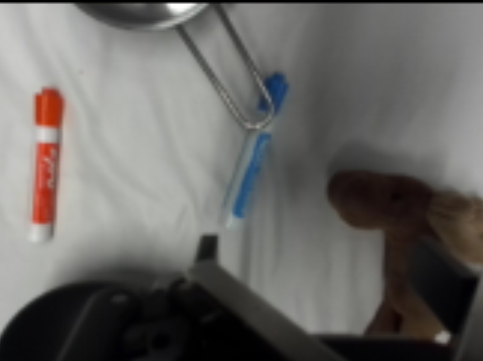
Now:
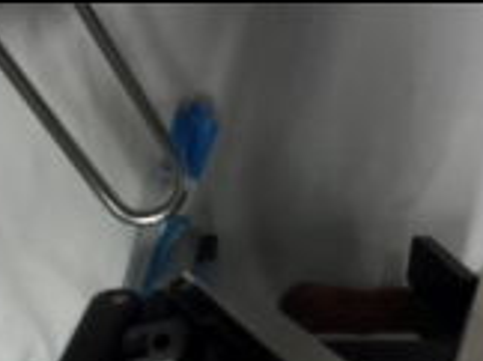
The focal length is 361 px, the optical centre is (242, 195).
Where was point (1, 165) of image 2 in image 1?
[180, 109]
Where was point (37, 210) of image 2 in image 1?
[196, 132]
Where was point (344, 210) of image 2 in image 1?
[359, 133]
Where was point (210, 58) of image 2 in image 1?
[285, 50]
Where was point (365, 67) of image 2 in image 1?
[372, 50]
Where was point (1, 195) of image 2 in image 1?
[180, 124]
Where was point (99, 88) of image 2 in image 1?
[228, 68]
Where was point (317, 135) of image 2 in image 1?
[344, 91]
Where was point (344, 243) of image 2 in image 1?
[359, 153]
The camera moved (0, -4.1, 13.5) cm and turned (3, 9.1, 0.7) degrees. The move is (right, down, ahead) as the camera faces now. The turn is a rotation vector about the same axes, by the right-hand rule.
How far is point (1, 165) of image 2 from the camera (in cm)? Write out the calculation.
In image 1: (180, 109)
Lens distortion: small
Without the rotation = (180, 109) rotated by (-3, -9.1, -0.7) degrees = (119, 127)
Parallax in x = 119 - 1 = 118 px
Pixels from centre = 119 - 242 = -123 px
Depth = (focal length · move right - pixels from centre · move ahead) / parallax = (361 · 0 - (-123) · 13.5) / 118 = (0 - (-1660.5)) / 118 = 1660.5 / 118 = 14.1 cm
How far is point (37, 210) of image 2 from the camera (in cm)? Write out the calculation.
In image 1: (196, 132)
Lens distortion: small
Without the rotation = (196, 132) rotated by (-3, -9.1, -0.7) degrees = (136, 151)
Parallax in x = 136 - 37 = 99 px
Pixels from centre = 136 - 242 = -106 px
Depth = (focal length · move right - pixels from centre · move ahead) / parallax = (361 · 0 - (-106) · 13.5) / 99 = (0 - (-1431)) / 99 = 1431 / 99 = 14.5 cm
